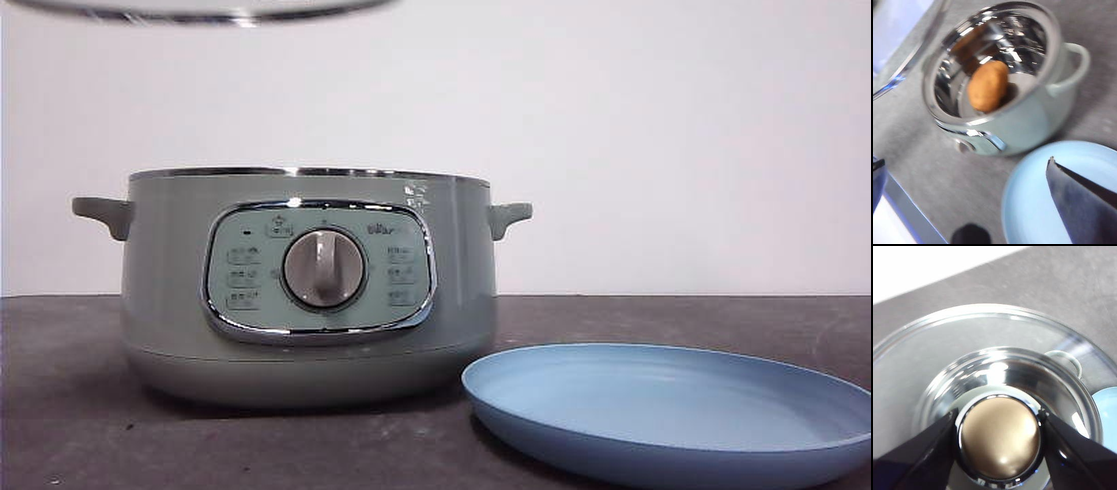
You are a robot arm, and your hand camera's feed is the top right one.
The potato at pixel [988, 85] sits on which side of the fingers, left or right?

From what I can see, right.

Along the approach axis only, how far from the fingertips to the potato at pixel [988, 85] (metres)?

0.257 m along the approach axis.

